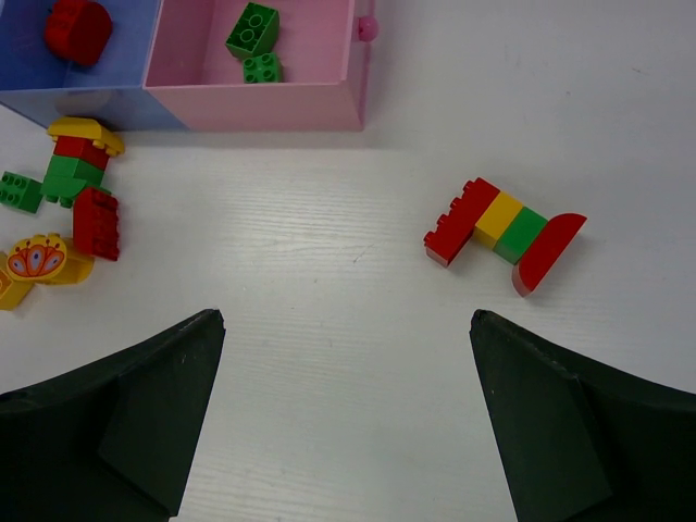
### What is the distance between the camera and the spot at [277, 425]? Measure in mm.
328 mm

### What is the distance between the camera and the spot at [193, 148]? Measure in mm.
399 mm

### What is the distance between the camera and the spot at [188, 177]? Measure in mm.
393 mm

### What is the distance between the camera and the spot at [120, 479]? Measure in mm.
85 mm

